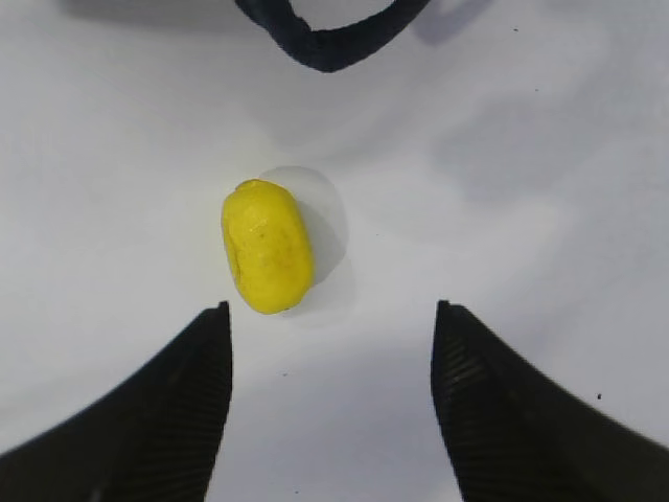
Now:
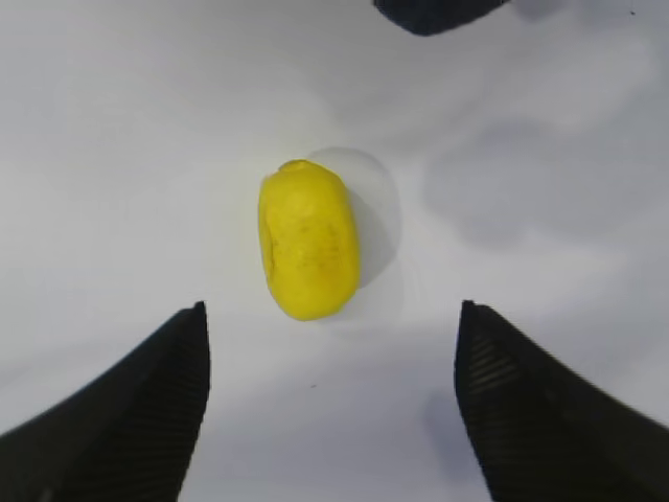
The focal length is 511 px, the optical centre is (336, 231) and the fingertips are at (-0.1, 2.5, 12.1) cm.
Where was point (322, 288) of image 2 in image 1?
[282, 283]
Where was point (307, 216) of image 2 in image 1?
[263, 224]
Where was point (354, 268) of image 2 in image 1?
[308, 263]
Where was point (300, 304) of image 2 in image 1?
[264, 300]
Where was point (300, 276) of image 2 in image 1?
[262, 275]
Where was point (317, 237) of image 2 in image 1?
[273, 241]
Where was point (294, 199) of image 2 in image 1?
[250, 211]
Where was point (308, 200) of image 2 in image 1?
[263, 210]
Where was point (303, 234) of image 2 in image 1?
[261, 240]
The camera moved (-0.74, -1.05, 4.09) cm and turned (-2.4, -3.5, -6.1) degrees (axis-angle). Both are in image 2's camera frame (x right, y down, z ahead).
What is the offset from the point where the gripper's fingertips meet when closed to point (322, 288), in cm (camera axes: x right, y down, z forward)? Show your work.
Same point in image 1: (282, 283)
Lens distortion: small
With the camera's turn undone = (282, 283) rotated by (2.4, 3.5, 6.1) degrees = (309, 257)
Shift in y = 257 - 288 = -31 px
Pixels from centre = 257 - 231 = 26 px
Depth = (focal length * move down - pixels from centre * move ahead) / shift = (511 * (-1.05) - 26 * 4.09) / (-31) = (-536.55 - 106.34) / (-31) = -642.89 / (-31) = 20.7 cm
Right of the camera = (x - centre x) * depth / focal length = (322 - 336) * 20.7 / 511 = -0.6 cm
Down from the camera = (y - centre y) * depth / focal length = (288 - 231) * 20.7 / 511 = 2.3 cm
From the fingertips = (right, down, depth) - fingertips = (-0.6, 2.3, 20.7) - (-0.1, 2.5, 12.1) = (-0.5, -0.2, 8.6) cm
Between the fingers? no
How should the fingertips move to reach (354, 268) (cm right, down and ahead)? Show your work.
Same point in image 1: (308, 263)
Lens distortion: small
With the camera's turn undone = (308, 263) rotated by (2.4, 3.5, 6.1) degrees = (337, 240)
Shift in y = 240 - 268 = -28 px
Pixels from centre = 240 - 231 = 9 px
Depth = (focal length * move down - pixels from centre * move ahead) / shift = (511 * (-1.05) - 9 * 4.09) / (-28) = (-536.55 - 36.81) / (-28) = -573.36 / (-28) = 20.5 cm
Right of the camera = (x - centre x) * depth / focal length = (354 - 336) * 20.5 / 511 = 0.7 cm
Down from the camera = (y - centre y) * depth / focal length = (268 - 231) * 20.5 / 511 = 1.5 cm
From the fingertips = (right, down, depth) - fingertips = (0.7, 1.5, 20.5) - (-0.1, 2.5, 12.1) = (0.8, -1.0, 8.4) cm
Between the fingers? no
